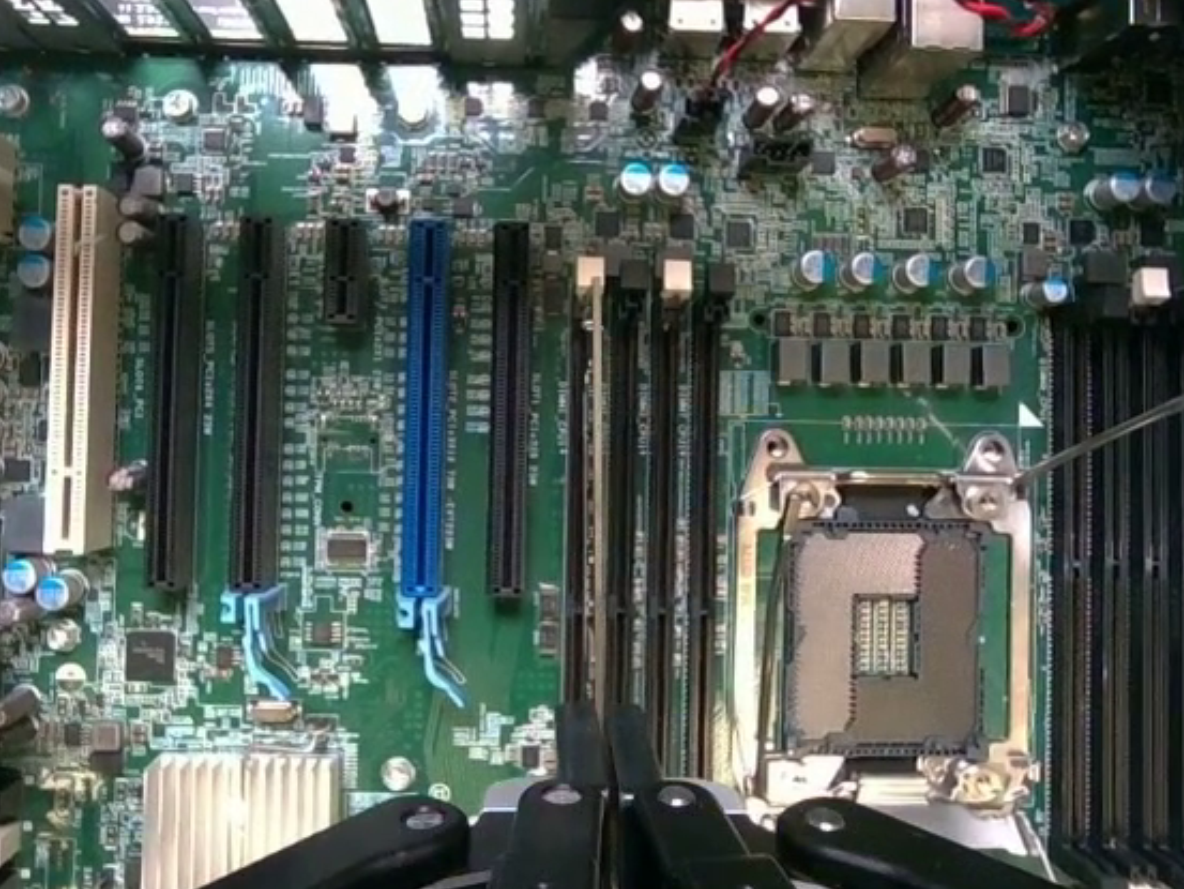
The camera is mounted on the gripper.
Query: With the gripper opened to 0.059 m, will the open processor socket fit between the fingers? True or false?
Result: False
Query: Any idea how far the open processor socket @ x=887, y=630 is from the white end clips @ x=594, y=275 in m?
Result: Approximately 0.117 m
